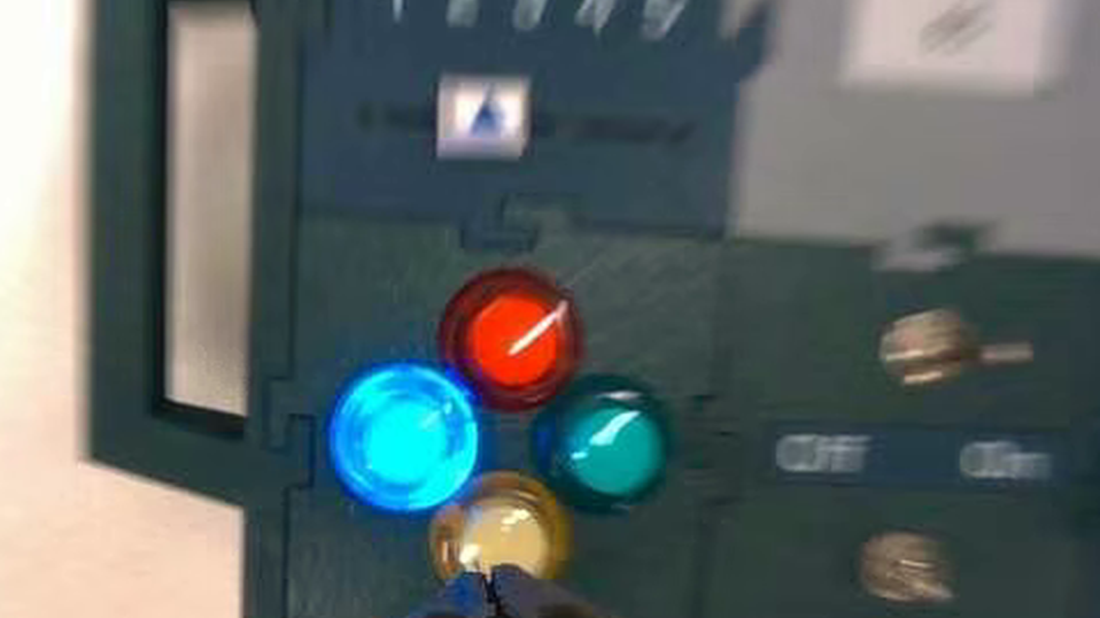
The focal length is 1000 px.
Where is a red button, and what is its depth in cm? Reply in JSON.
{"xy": [508, 341], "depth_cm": 22.8}
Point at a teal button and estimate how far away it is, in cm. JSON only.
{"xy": [602, 449], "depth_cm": 23.1}
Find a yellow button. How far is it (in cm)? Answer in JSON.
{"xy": [499, 531], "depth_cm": 23.2}
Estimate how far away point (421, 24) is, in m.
0.224
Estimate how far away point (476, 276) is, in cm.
23.2
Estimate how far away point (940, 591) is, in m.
0.250
